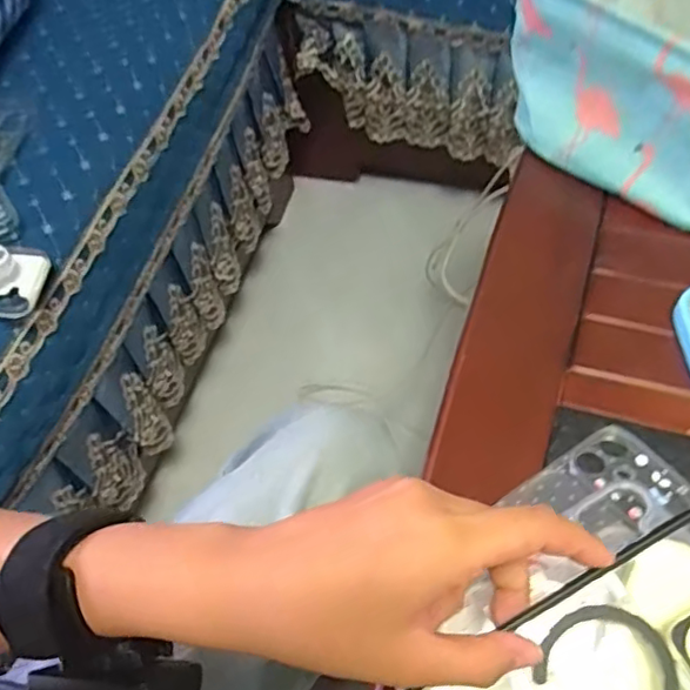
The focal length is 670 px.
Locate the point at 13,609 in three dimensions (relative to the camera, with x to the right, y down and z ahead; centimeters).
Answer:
(-11.7, 9.5, 22.8)

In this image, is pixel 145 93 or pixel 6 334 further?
pixel 145 93

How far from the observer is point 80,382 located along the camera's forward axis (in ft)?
2.351

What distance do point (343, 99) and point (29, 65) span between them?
47.0 centimetres

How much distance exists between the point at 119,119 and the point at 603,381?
59.5 cm

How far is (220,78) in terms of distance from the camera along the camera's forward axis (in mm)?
919

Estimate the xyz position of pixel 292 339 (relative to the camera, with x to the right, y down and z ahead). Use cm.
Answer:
(-7.8, 0.4, 106.2)

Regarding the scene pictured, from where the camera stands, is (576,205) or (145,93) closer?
(576,205)

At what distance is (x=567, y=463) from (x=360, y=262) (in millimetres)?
745

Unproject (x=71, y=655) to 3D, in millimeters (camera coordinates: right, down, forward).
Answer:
(-106, 121, 244)

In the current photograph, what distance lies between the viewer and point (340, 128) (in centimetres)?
120.1

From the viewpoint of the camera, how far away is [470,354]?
42.8 cm

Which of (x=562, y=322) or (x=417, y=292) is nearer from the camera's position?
(x=562, y=322)

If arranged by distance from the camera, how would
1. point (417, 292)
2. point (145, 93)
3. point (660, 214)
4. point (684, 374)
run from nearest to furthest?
1. point (684, 374)
2. point (660, 214)
3. point (145, 93)
4. point (417, 292)

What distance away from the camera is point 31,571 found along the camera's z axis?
0.229m

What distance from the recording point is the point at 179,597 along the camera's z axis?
0.214 meters

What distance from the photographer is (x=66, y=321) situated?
0.681 meters

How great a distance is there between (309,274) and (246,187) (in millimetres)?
160

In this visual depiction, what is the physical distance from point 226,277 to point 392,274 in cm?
24.5

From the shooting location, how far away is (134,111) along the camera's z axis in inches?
31.18

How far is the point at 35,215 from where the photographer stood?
0.692 m

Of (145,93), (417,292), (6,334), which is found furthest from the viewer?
(417,292)

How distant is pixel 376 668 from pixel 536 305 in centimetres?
29.2
